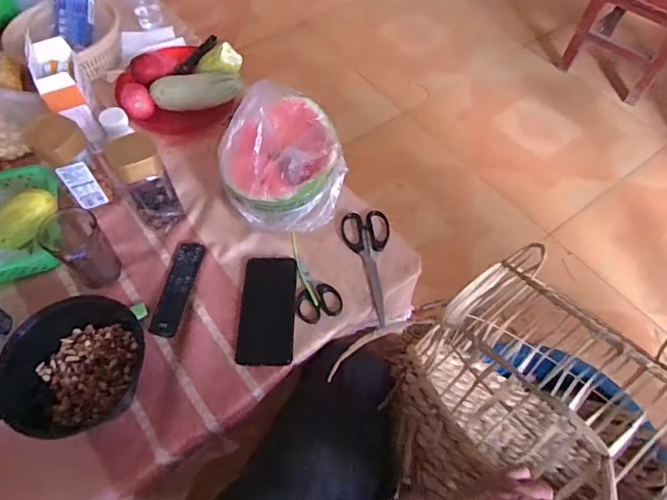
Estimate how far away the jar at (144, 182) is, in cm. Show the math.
Edge pixels: (119, 136), (173, 224)
Physical span parallel to the image plane ≈ 15.3 cm
Apparent span = sqrt((173 - 119)^2 + (224 - 136)^2) = 103 px
Focal length ≈ 460 px
Depth = focal length * physical span / apparent span = 460 * 15.3 / 103 = 68.3 cm
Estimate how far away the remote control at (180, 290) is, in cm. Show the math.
Edge pixels: (194, 241), (159, 336)
Physical span parallel to the image plane ≈ 14.6 cm
Apparent span = sqrt((194 - 159)^2 + (336 - 241)^2) = 101 px
Depth = focal length * physical span / apparent span = 460 * 14.6 / 101 = 66.5 cm
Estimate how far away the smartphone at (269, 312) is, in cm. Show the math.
Edge pixels: (270, 257), (263, 366)
Physical span parallel to the image plane ≈ 15.5 cm
Apparent span = sqrt((270 - 263)^2 + (366 - 257)^2) = 109 px
Depth = focal length * physical span / apparent span = 460 * 15.5 / 109 = 65.4 cm
